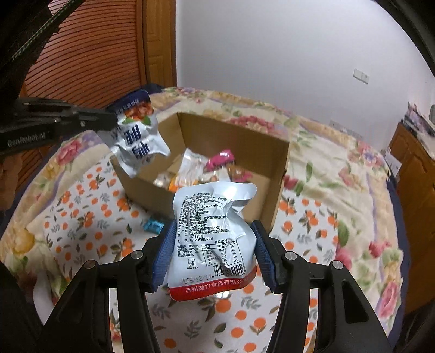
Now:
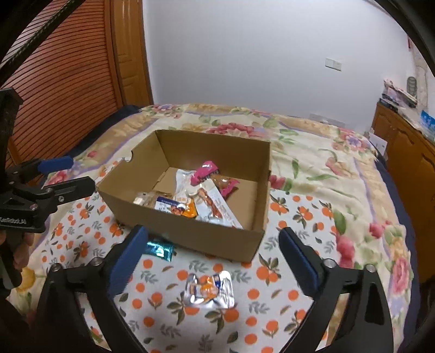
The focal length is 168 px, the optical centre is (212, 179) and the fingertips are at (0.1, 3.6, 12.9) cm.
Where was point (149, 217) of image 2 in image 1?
[160, 197]
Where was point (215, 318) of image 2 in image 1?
[207, 306]
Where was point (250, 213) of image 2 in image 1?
[259, 208]
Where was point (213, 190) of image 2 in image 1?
[226, 179]
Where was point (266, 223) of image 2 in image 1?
[273, 221]
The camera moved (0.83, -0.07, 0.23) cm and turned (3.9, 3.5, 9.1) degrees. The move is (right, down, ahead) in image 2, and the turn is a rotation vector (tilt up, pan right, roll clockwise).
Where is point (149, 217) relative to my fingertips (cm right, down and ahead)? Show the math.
Same point in image 1: (160, 197)
Lens distortion: small
Corrected for the turn = (160, 197) rotated by (-3.9, -3.5, -9.1) degrees = (152, 218)
Disparity in x = 152 - 149 = 3 px, too small to triangulate
Depth by eye ≈ 25.5 cm
Right of the camera ≈ -10.4 cm
Down from the camera ≈ 6.2 cm
Offset = (right, down, depth) - fingertips = (-10.4, 6.2, 25.5) - (0.1, 3.6, 12.9) = (-10.5, 2.6, 12.6) cm
If I closed now, would that point be between the fingertips? no
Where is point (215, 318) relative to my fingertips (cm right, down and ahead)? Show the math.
Same point in image 1: (207, 306)
Lens distortion: too large to triangulate
Depth by eye ≈ 20.8 cm
Right of the camera ≈ 0.5 cm
Down from the camera ≈ 23.0 cm
Offset = (right, down, depth) - fingertips = (0.5, 23.0, 20.8) - (0.1, 3.6, 12.9) = (0.4, 19.4, 7.9) cm
If I closed now, would that point be between the fingertips? no
